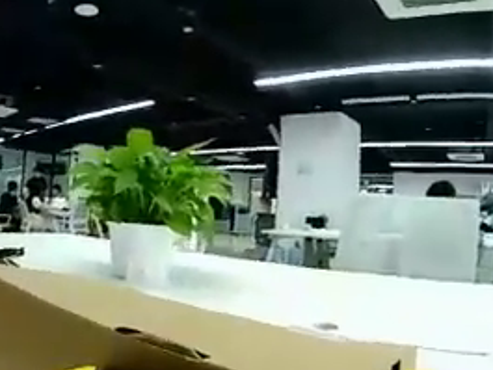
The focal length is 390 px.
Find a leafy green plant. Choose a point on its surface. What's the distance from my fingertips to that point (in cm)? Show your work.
Where the fingertips would meet: pixel (260, 359), depth ≈ 12.8 cm
Leafy green plant: pixel (142, 183), depth ≈ 80.1 cm
Ahead = object depth - fingertip depth = 80.1 - 12.8 = 67.3 cm
Right of the fingertips ≈ -19.0 cm
Down from the fingertips ≈ -9.0 cm
Straight-line distance = √(ahead² + right² + down²) = √(67.3² + (-19.0)² + (-9.0)²) = 70.5 cm
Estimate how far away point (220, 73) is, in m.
4.357
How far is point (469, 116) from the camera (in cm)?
482.0
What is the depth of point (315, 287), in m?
0.885
